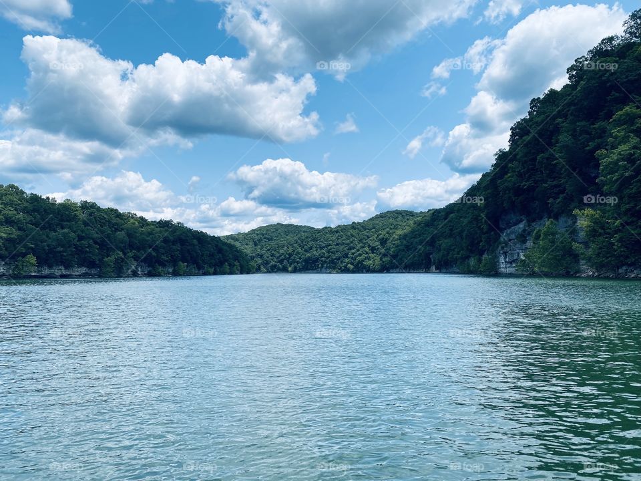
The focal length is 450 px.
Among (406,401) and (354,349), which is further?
(354,349)

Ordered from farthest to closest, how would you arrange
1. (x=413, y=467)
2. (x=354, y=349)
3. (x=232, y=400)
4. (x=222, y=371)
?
(x=354, y=349) > (x=222, y=371) > (x=232, y=400) > (x=413, y=467)

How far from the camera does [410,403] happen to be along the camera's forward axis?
61.4 ft

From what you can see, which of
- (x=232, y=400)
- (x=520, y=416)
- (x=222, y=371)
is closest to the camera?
(x=520, y=416)

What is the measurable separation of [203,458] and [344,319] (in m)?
35.0

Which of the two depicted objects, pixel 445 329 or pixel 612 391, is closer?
pixel 612 391

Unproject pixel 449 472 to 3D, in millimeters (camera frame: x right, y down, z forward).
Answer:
(3626, 6511, 12562)

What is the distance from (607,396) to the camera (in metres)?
18.7

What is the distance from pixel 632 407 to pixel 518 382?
494 centimetres

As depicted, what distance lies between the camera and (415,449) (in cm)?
1419

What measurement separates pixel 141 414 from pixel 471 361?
709 inches

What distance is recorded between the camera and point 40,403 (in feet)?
64.4

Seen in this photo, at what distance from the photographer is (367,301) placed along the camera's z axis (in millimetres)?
71875

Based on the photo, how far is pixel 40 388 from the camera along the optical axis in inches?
859

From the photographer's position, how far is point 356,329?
4056 cm

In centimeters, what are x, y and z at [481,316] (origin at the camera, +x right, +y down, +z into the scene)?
(1673, 789, 4662)

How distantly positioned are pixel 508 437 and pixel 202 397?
12.7m

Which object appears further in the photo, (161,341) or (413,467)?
(161,341)

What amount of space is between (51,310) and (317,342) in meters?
41.3

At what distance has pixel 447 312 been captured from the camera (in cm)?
5150

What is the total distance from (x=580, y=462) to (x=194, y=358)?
2211 cm

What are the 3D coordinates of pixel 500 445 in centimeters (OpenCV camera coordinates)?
(574, 655, 1427)

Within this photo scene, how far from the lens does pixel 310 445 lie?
14711 millimetres
